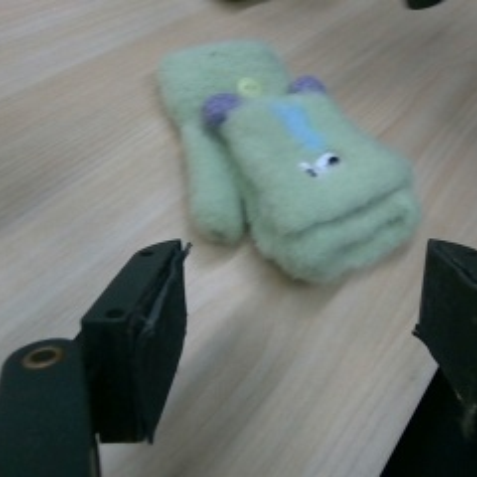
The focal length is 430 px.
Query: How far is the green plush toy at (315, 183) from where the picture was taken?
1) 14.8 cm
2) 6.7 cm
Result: 1) 14.8 cm
